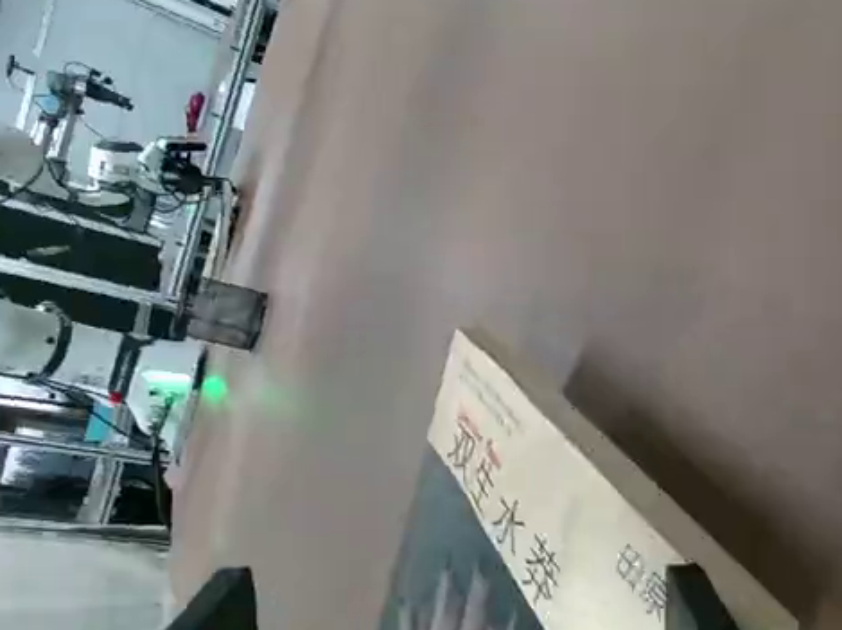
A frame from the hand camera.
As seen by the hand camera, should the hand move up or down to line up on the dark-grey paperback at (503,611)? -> down
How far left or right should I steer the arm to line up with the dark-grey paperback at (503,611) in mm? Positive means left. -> -8
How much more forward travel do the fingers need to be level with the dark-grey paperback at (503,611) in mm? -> 77
